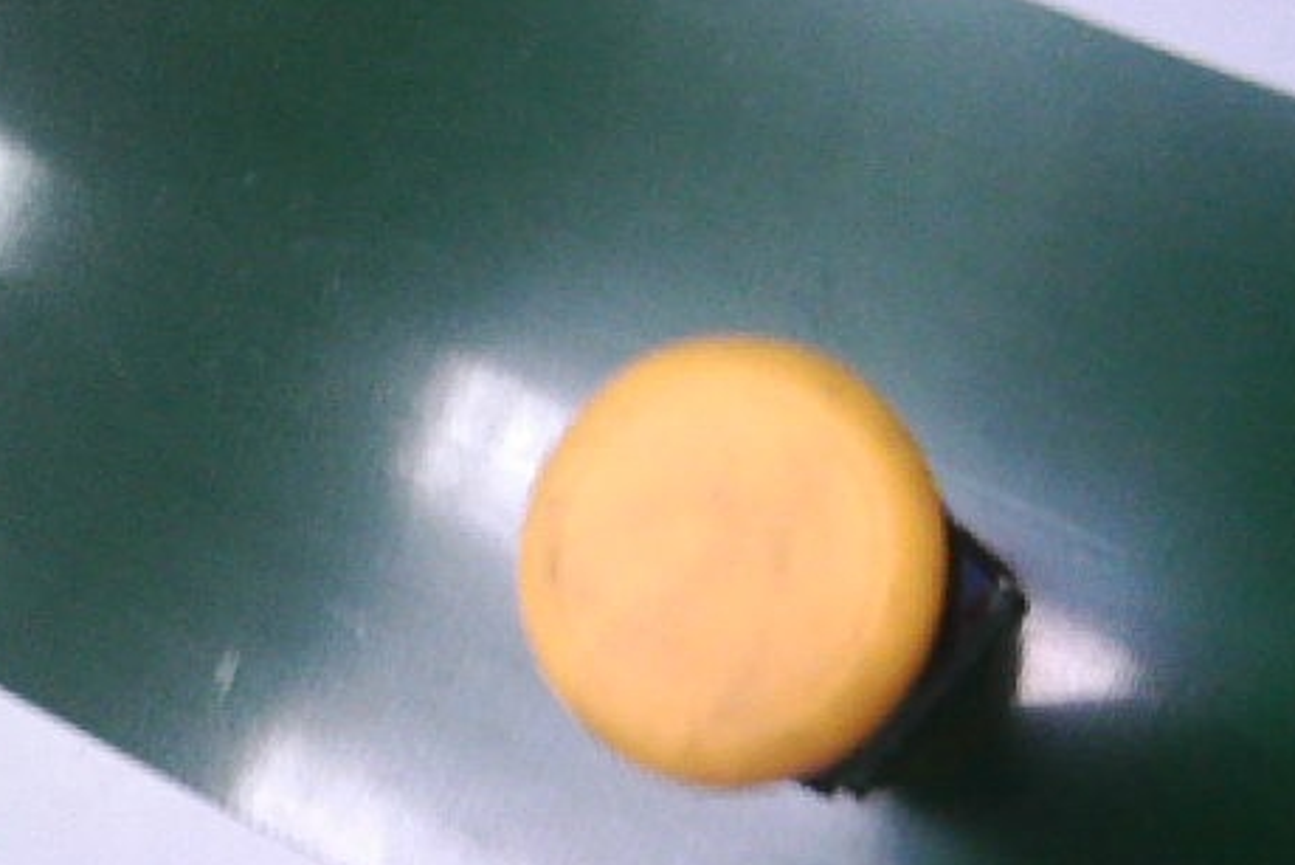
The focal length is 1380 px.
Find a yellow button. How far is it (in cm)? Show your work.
Location: (736, 522)
Edge pixels: (610, 743), (863, 381)
Size in pixels = √((863 - 610)² + (743 - 381)²) = 442 px
Actual size ≈ 3.4 cm
Distance from the camera = focal length × actual size / size in pixels = 1380 × 3.4 / 442 = 10.6 cm
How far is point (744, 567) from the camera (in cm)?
10.5
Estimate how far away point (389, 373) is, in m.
0.207
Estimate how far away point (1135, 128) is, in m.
0.192
